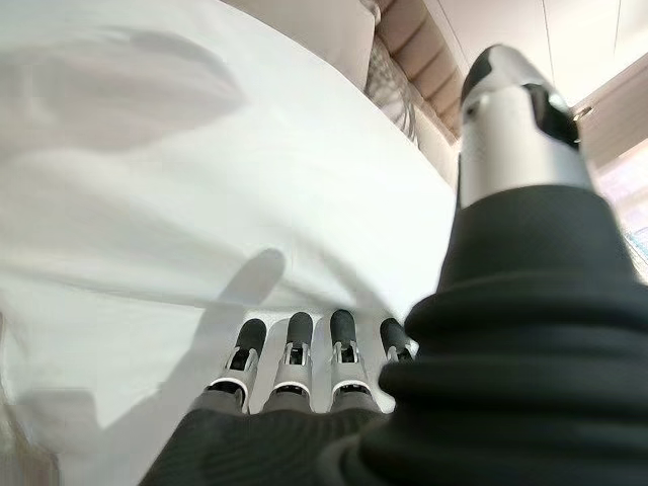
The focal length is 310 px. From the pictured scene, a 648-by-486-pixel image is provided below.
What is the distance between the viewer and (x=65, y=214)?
162mm

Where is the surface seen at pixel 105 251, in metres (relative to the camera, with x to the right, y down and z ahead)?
(-0.115, 0.000, 0.164)

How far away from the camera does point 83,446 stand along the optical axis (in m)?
0.16

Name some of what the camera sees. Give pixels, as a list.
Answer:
- white duvet (152,201)

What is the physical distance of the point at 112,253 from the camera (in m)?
0.16

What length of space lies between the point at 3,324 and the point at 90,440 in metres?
0.07

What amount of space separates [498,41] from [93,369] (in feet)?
7.35

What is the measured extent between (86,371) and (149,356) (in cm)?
3.0

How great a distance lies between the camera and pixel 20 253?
0.16m

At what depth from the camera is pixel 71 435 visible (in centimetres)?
15.9

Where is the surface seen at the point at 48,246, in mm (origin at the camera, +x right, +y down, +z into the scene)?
(-142, -2, 160)

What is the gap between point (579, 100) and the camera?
2.24 m

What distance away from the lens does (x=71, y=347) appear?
15.8 centimetres

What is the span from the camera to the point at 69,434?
0.522ft

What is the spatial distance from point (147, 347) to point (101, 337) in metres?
0.02
